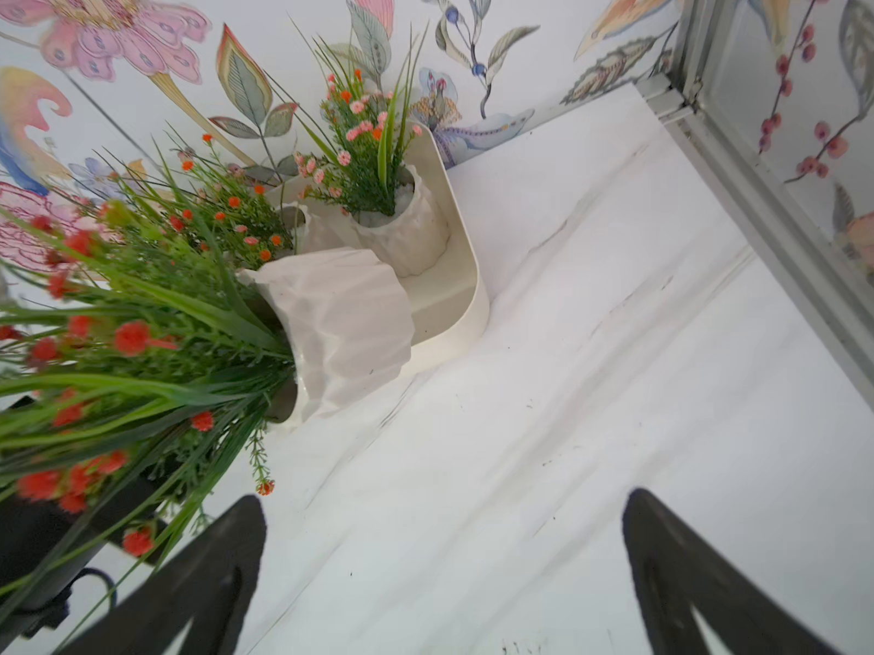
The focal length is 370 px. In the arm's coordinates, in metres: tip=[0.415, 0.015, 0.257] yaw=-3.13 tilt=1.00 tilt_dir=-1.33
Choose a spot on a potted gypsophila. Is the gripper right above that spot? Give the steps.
Potted gypsophila: at (345, 323)
Where the gripper would land: (539, 528)
Offset right in the picture ≈ -0.068 m
Offset up in the picture ≈ 0.087 m
Picture right, in the arm's axes = (cos(yaw), sin(yaw)) = (cos(-3.13), sin(-3.13)) = (-1.000, -0.012)
Picture up, in the arm's axes = (-sin(yaw), cos(yaw)) = (0.012, -1.000)
Move = offset right × picture right + offset up × picture up = -0.068 × (-1.000, -0.012) + 0.087 × (0.012, -1.000) = (0.069, -0.086) m
New position = tip + move = (0.415, 0.015) + (0.069, -0.086) = (0.484, -0.071) m
Length of the move = √(0.069² + (-0.086)²) = 0.110 m
Lined up (within 0.02 m)? 0.110 ≥ 0.02, so no
